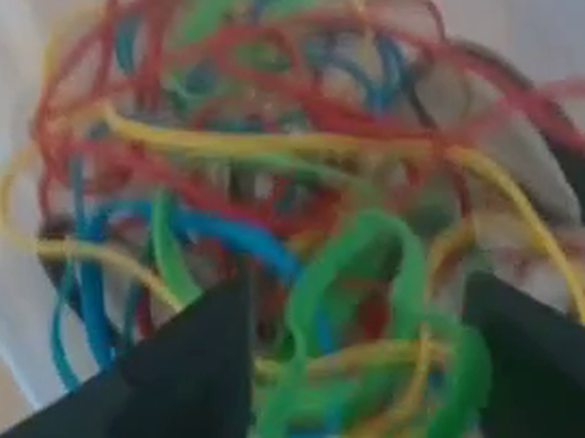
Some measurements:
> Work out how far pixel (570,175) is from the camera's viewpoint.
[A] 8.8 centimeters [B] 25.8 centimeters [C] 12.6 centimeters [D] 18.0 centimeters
D
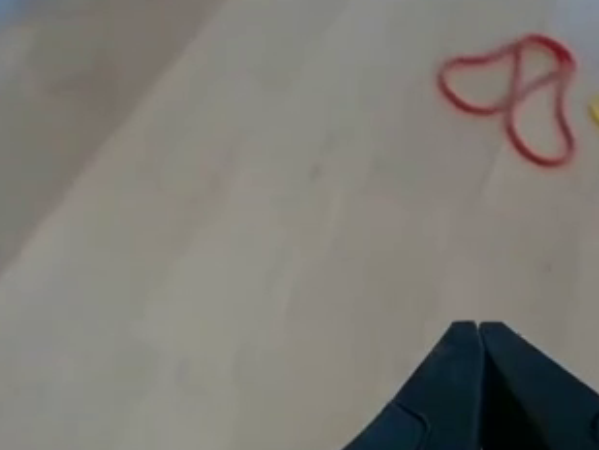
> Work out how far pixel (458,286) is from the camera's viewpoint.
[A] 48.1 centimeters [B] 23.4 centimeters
B
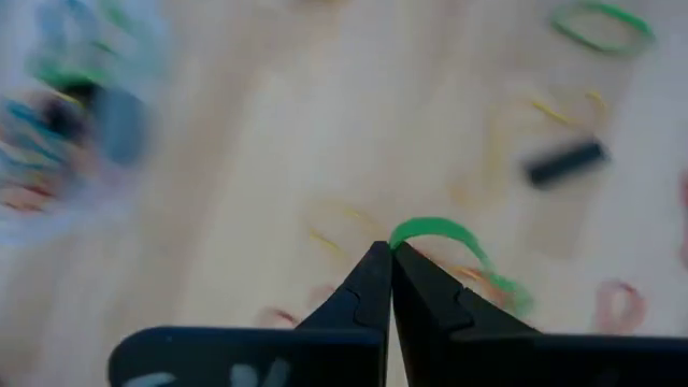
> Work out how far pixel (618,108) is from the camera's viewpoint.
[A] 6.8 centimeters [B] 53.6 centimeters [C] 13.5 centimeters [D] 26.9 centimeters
D
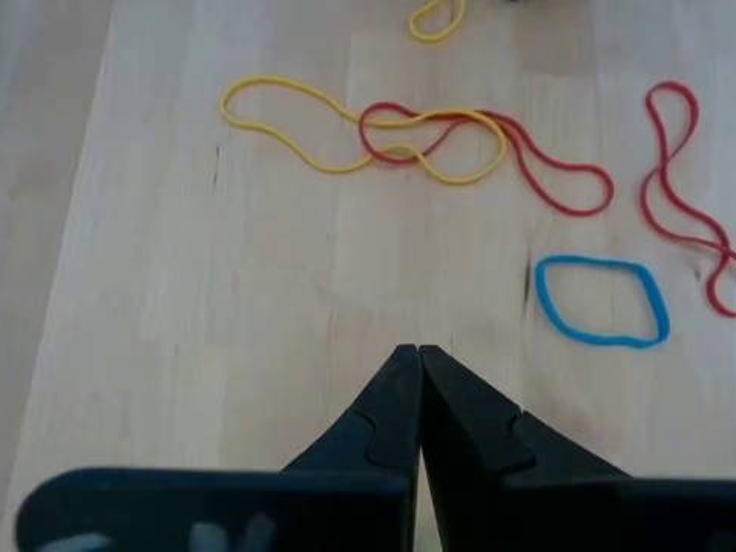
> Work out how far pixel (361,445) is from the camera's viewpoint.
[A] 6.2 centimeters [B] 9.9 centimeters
A
